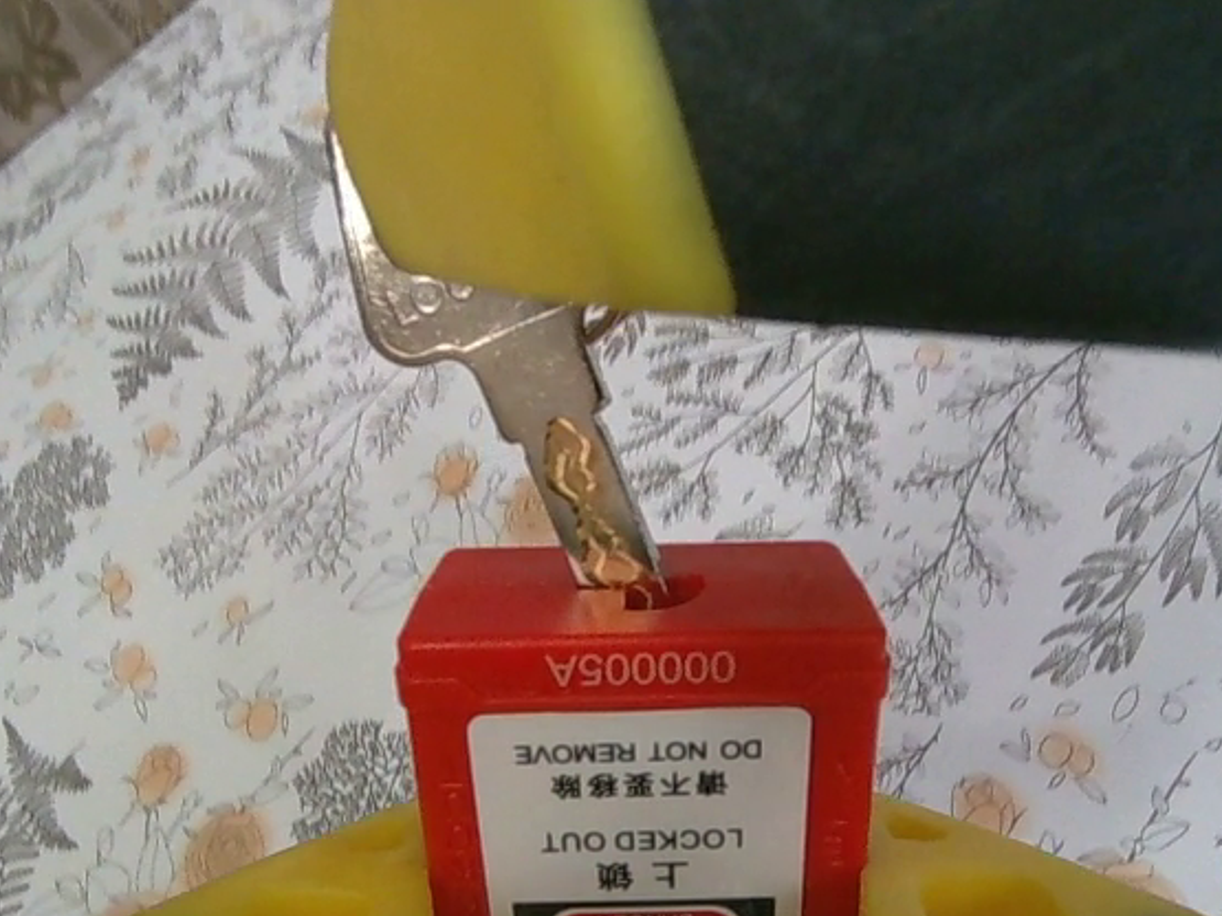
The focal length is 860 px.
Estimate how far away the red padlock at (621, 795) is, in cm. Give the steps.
Actual size ≈ 3.6 cm
Edge pixels: (419, 795), (870, 795)
Size in the image = 870 - 419 = 451 px
Distance from the camera = focal length × actual size / size in the image = 860 × 3.6 / 451 = 6.9 cm
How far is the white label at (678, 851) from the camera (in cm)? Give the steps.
Actual size ≈ 2.6 cm
Edge pixels: (482, 855), (804, 849)
Size in the image = √((804 - 482)² + (855 - 849)²) = 322 px
Distance from the camera = focal length × actual size / size in the image = 860 × 2.6 / 322 = 6.9 cm
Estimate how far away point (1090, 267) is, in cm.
3.3
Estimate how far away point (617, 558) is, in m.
0.070
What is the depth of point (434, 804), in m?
0.069
